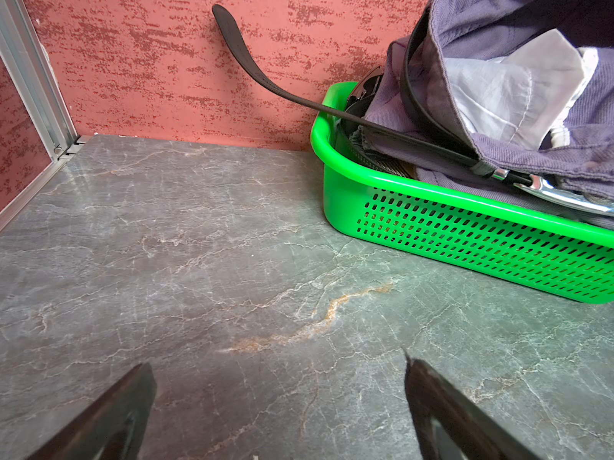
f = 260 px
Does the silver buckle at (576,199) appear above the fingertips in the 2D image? yes
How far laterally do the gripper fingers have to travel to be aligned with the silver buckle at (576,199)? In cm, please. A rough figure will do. 21 cm right
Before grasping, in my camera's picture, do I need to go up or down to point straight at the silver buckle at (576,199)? up
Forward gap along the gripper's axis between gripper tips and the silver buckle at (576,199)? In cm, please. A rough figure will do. 11 cm
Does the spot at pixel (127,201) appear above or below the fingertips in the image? above
